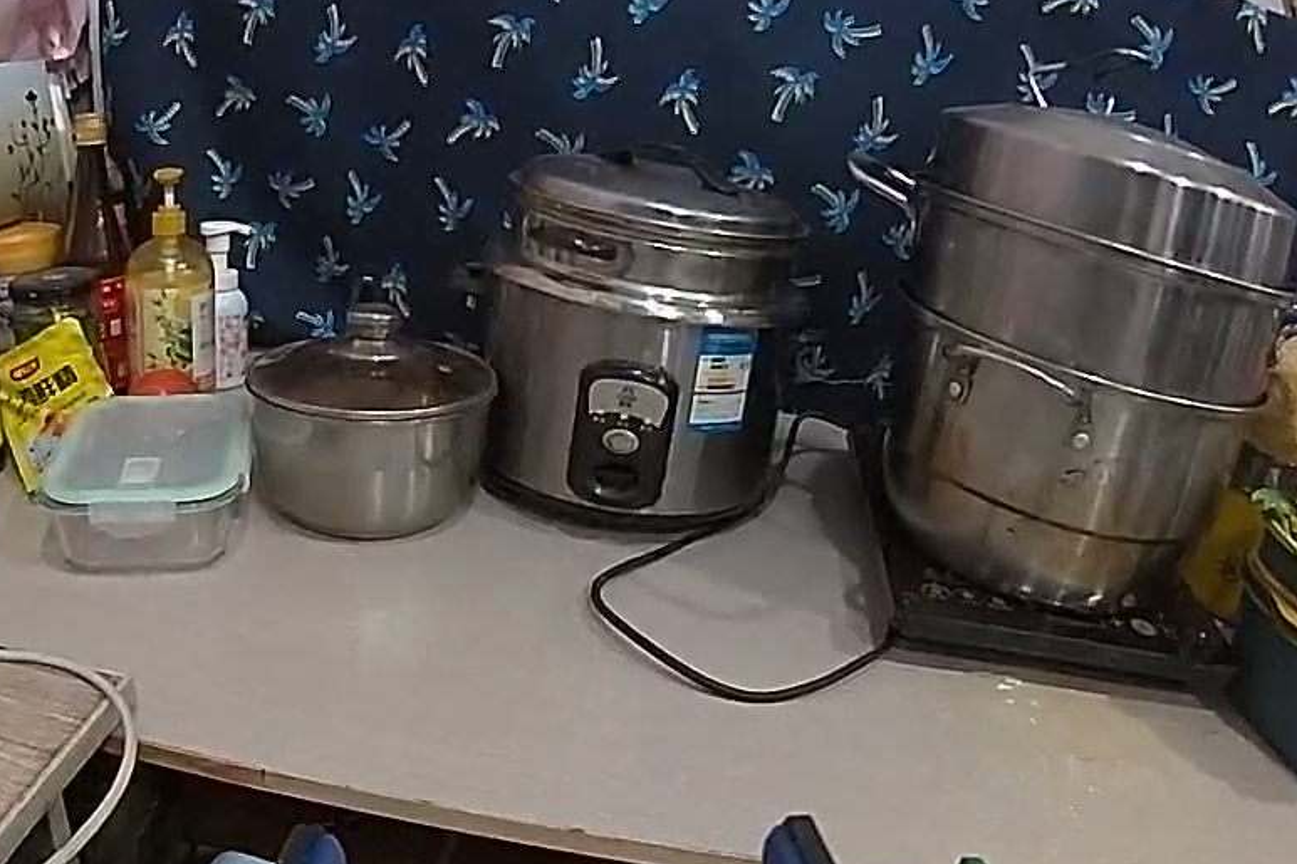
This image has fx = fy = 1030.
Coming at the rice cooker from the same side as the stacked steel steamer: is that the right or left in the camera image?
right
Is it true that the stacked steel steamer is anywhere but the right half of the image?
no
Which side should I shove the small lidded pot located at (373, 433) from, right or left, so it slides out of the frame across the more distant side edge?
left
